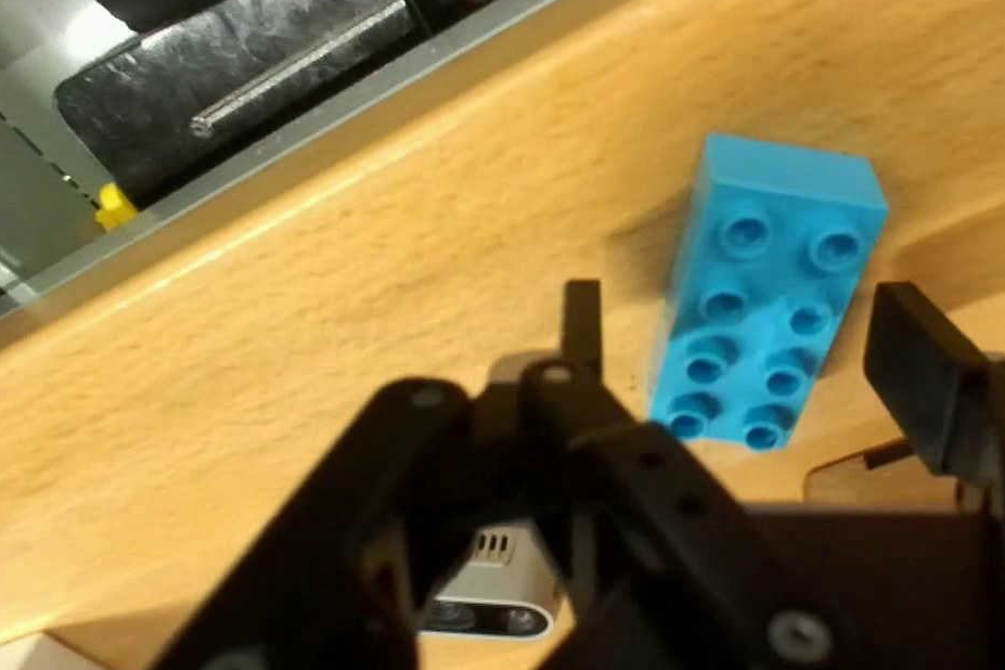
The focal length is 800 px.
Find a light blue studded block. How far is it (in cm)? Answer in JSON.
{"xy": [770, 300], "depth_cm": 15.9}
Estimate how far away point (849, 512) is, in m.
0.095
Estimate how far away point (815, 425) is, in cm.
20.8
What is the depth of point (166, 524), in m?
0.246
